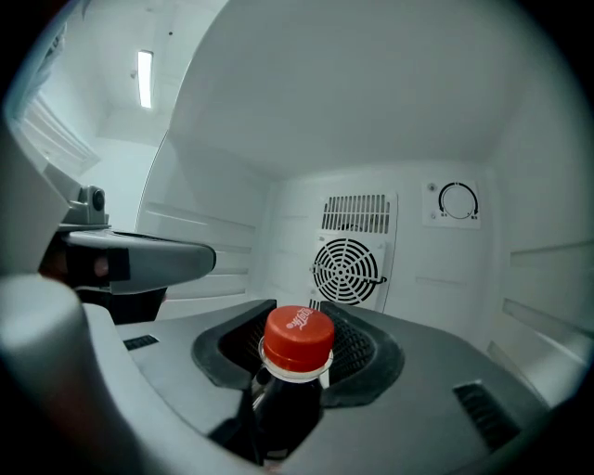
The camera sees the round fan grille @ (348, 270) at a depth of 6.2 inches.
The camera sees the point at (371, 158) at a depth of 5.7 inches.
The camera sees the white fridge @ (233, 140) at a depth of 5.9 inches.
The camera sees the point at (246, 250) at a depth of 9.9 inches.
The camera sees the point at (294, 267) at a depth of 8.5 inches.
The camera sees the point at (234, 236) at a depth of 9.1 inches.
